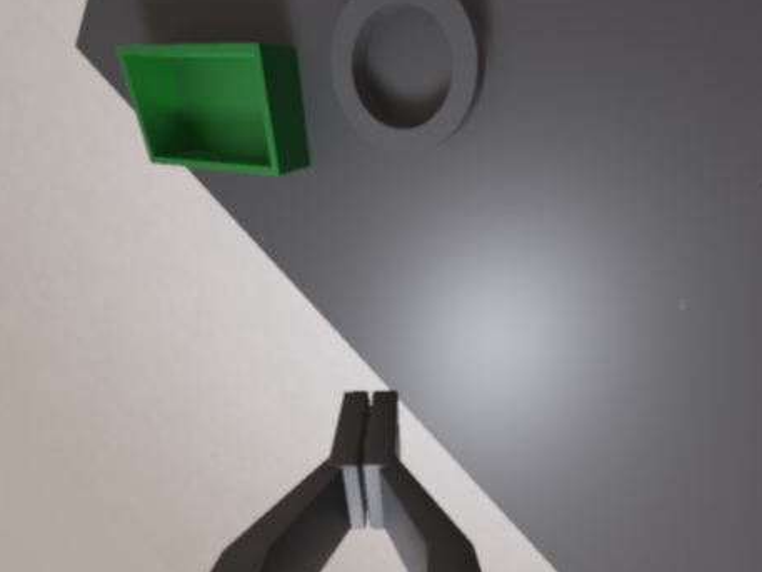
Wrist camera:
Ignoring sideways offset, the point at [469, 361] is ahead of the fingertips along the gripper's axis by 0.238 meters.
Laterally, the tray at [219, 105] lies away from the gripper tips by 0.163 meters to the left.
Measured from the fingertips, the point at [334, 289] is 0.316 meters away.
In this image, the depth of the tray is roughly 0.369 meters.
